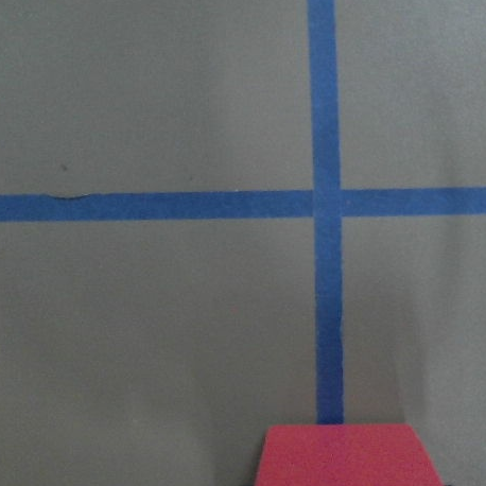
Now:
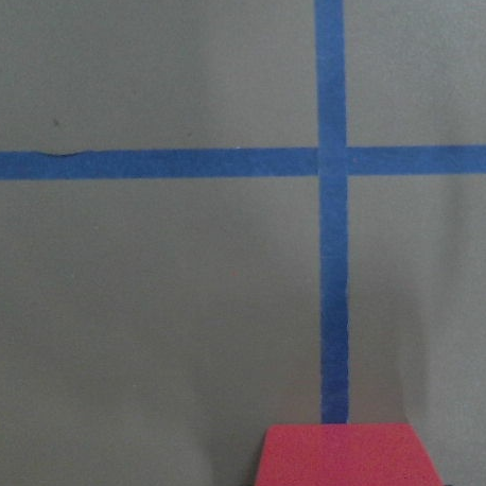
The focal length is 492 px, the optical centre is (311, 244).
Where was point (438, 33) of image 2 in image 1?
[428, 81]
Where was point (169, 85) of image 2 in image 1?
[171, 131]
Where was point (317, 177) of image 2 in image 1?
[312, 218]
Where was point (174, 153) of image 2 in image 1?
[176, 195]
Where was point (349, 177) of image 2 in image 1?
[343, 218]
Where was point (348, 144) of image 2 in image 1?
[342, 187]
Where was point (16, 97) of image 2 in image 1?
[27, 143]
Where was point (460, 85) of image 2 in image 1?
[448, 130]
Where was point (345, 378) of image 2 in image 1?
[340, 413]
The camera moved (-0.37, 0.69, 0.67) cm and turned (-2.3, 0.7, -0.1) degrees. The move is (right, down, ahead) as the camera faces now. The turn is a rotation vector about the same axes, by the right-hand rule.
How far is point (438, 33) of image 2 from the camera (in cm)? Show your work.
Same point in image 1: (428, 81)
Lens distortion: small
Corrected for the turn = (428, 81) rotated by (2.3, -0.7, 0.1) degrees = (424, 59)
Disparity in y = 59 - 33 = 26 px
Pixels from centre = 59 - 244 = -185 px
Depth = (focal length × move down - pixels from centre × move ahead) / disparity = (492 × 0.69 - (-185) × 0.67) / 26 = (339.48 - (-123.95)) / 26 = 463.43 / 26 = 17.8 cm
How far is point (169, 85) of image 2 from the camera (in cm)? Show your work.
Same point in image 1: (171, 131)
Lens distortion: small
Corrected for the turn = (171, 131) rotated by (2.3, -0.7, 0.1) degrees = (163, 109)
Disparity in y = 109 - 85 = 24 px
Pixels from centre = 109 - 244 = -135 px
Depth = (focal length × move down - pixels from centre × move ahead) / disparity = (492 × 0.69 - (-135) × 0.67) / 24 = (339.48 - (-90.45)) / 24 = 429.93 / 24 = 17.9 cm
